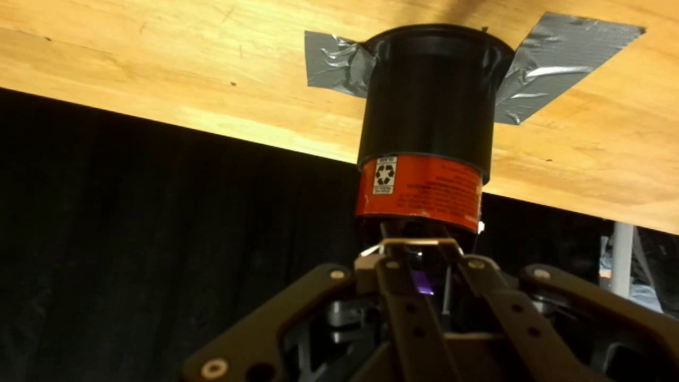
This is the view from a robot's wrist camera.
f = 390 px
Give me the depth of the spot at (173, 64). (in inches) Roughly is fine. 12
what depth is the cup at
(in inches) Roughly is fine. 8
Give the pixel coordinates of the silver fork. No silver fork in view
